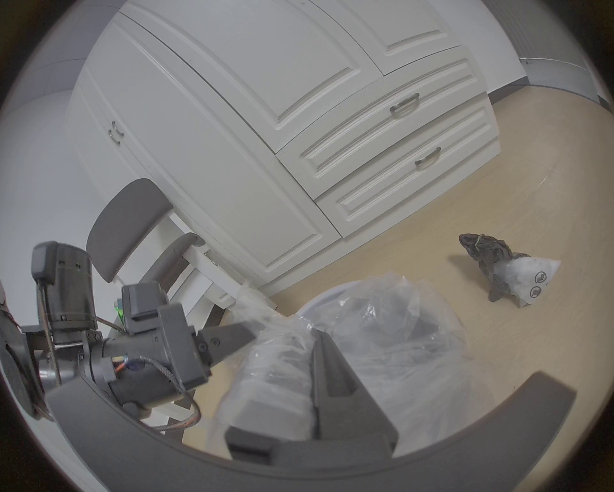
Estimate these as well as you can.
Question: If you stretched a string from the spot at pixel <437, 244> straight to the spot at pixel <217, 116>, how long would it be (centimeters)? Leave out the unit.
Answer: 74.2

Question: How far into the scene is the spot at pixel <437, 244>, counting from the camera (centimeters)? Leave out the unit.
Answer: 39.9

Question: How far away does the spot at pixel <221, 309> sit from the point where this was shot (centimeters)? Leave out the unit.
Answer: 106.0

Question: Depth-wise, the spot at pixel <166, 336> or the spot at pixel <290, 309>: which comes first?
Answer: spot at pixel <166, 336>

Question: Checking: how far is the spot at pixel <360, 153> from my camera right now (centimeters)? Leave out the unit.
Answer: 42.5

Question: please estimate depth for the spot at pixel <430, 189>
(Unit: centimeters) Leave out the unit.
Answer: 48.9

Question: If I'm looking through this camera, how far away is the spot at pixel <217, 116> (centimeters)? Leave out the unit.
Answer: 37.3

